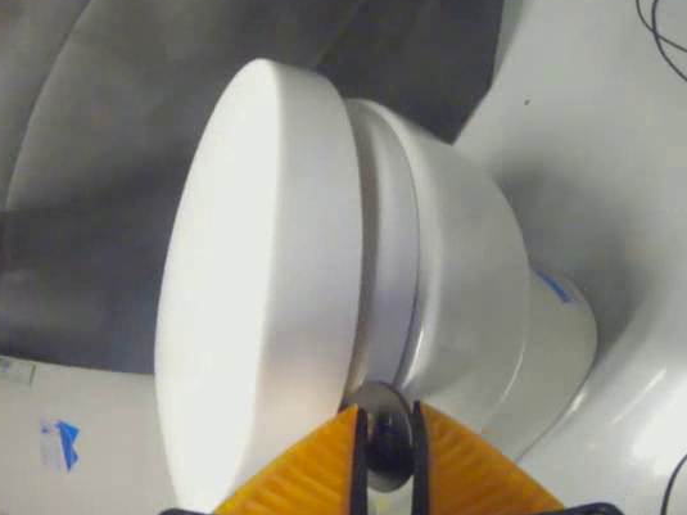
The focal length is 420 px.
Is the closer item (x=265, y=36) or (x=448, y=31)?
(x=265, y=36)

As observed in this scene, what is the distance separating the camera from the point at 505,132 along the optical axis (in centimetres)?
51.6

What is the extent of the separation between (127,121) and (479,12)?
56.7 cm

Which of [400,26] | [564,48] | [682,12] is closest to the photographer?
[682,12]

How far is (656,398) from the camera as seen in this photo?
275 mm

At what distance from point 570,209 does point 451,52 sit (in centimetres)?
35.3

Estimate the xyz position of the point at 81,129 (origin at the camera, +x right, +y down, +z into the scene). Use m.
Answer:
(-0.325, -0.176, 0.421)

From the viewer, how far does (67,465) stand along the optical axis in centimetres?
32.5

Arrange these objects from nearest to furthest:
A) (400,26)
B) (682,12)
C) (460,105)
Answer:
(682,12)
(400,26)
(460,105)

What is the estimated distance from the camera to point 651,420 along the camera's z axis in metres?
0.270

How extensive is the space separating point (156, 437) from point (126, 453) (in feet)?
0.160

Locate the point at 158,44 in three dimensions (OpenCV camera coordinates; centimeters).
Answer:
(-22.7, -28.4, 40.4)

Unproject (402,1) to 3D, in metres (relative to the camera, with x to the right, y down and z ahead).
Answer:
(0.072, -0.416, 0.491)

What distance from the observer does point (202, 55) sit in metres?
0.433

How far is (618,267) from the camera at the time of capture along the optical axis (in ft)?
1.131

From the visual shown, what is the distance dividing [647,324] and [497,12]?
0.624m

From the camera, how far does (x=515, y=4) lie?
54.7cm

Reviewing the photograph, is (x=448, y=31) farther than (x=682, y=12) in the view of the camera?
Yes

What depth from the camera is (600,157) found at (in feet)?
1.268

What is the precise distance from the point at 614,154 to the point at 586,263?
0.142m

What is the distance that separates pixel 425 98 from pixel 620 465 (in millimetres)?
596

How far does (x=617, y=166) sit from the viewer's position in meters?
0.367

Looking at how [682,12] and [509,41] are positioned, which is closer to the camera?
[682,12]
